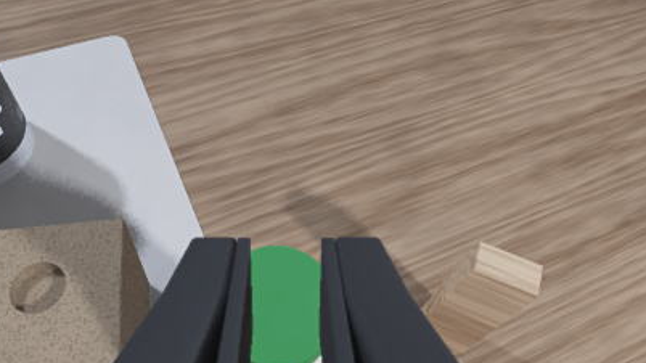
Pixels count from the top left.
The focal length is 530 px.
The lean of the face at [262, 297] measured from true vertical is 90°.
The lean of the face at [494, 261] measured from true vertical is 90°.
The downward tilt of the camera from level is 57°.
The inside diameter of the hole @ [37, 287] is 0.8 inches.
